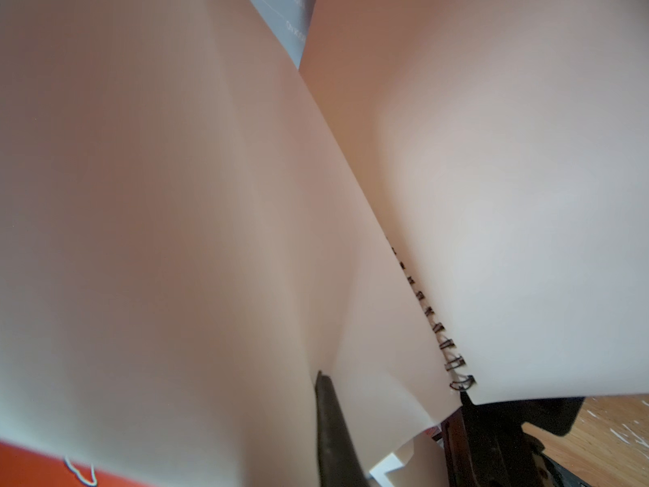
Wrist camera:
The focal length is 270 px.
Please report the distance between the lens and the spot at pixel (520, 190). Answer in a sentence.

In this image, the depth of the spot at pixel (520, 190) is roughly 8.0 centimeters.

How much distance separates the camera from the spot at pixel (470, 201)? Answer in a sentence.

The camera sees the spot at pixel (470, 201) at a depth of 8.9 centimeters.

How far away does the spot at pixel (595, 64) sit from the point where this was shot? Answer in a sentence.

The distance from the camera to the spot at pixel (595, 64) comes out to 6.6 centimeters.

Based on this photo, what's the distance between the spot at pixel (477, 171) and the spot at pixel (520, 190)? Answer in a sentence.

The distance of the spot at pixel (477, 171) from the spot at pixel (520, 190) is about 1.2 centimeters.

